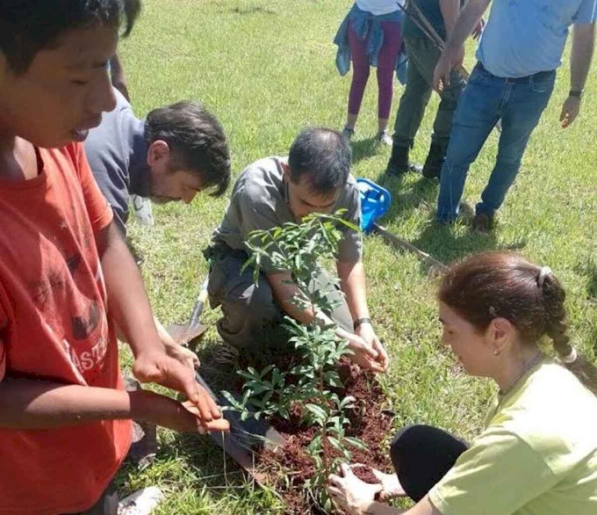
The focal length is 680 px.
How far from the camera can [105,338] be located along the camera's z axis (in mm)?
1554

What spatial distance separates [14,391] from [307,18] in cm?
1094

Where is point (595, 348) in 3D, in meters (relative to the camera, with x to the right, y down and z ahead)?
(1.41, 0.43, 3.21)

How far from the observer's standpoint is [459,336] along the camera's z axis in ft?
6.13

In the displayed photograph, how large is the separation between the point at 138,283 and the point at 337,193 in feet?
3.63

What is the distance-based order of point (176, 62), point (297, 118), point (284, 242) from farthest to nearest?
point (176, 62) > point (297, 118) > point (284, 242)

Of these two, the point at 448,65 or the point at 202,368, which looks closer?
the point at 202,368

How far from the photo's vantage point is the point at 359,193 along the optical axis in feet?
9.68

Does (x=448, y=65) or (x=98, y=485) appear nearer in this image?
(x=98, y=485)

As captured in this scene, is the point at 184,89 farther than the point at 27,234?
Yes

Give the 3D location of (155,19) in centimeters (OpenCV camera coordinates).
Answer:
(-229, -379, 1082)

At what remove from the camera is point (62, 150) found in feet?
4.74

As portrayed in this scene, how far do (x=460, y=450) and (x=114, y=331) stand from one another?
3.79 feet

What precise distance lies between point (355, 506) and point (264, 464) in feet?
1.48

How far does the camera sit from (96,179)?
98.7 inches

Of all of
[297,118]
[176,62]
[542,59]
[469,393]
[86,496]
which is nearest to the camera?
[86,496]

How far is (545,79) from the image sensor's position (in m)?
3.99

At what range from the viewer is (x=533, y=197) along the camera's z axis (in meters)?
4.92

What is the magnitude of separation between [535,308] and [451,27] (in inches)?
125

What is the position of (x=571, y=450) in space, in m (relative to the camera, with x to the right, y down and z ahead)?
(0.62, 0.44, 1.55)

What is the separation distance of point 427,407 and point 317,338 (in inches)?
36.0

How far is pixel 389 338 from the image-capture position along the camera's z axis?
327 centimetres

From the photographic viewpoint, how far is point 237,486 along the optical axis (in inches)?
94.7
